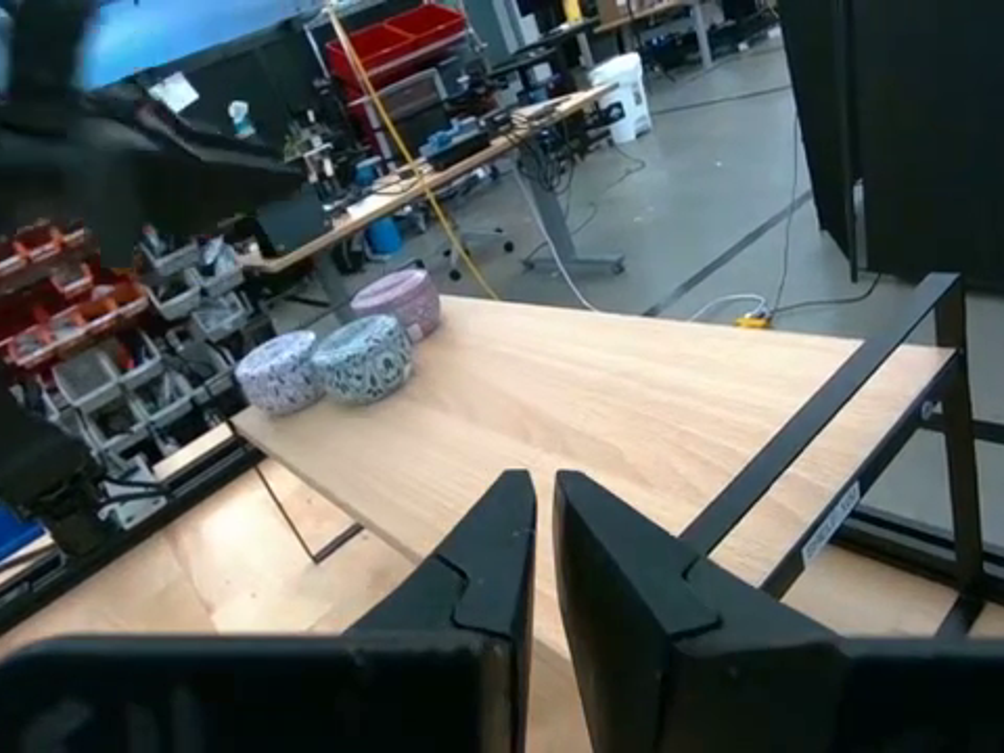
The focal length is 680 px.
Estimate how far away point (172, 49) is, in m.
4.74
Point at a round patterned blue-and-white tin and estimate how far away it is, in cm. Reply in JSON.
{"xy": [364, 354], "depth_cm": 41.6}
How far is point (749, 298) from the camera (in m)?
2.48
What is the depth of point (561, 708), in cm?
36.8
